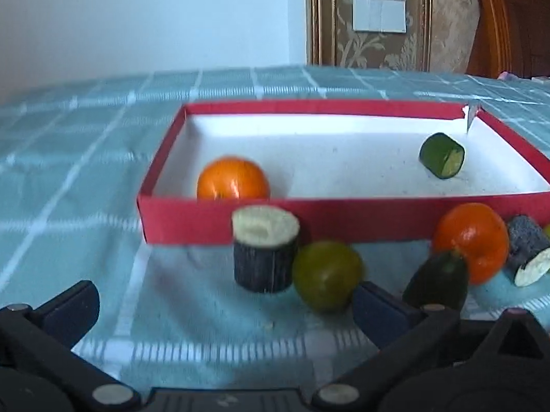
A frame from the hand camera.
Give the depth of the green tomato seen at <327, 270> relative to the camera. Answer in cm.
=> 16.3 centimetres
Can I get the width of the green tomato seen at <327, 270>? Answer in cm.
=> 3.2 centimetres
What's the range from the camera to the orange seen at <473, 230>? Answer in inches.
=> 6.4 inches
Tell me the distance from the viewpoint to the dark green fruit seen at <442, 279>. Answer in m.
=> 0.148 metres
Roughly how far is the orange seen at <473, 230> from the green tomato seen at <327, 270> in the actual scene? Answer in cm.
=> 8.1 centimetres
